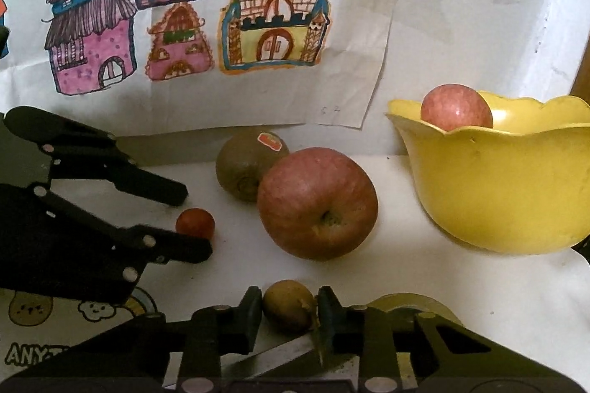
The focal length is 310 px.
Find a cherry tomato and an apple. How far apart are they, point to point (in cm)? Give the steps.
Cherry tomato: at (194, 221), depth ~ 19.0 cm
Apple: at (317, 205), depth ~ 16.6 cm
Difference across the image ~ 7.5 cm
Depth difference = 19.0 - 16.6 = 2.4 cm
Distance = sqrt(difference across the image**2 + depth difference**2) = sqrt(7.5**2 + 2.4**2) = 7.9 cm
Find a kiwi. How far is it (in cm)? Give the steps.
Position in the image: (250, 154)
Opposite edges: (227, 190), (268, 131)
Apparent size = sqrt((268 - 227)**2 + (190 - 131)**2) = 72 px
Physical size ~ 5.3 cm
Distance from the camera = focal length * physical size / apparent size = 310 * 5.3 / 72 = 22.8 cm
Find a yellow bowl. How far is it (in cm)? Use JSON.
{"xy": [527, 184], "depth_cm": 13.3}
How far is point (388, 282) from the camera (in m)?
0.198
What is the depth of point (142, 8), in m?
0.161
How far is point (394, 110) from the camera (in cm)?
25.8
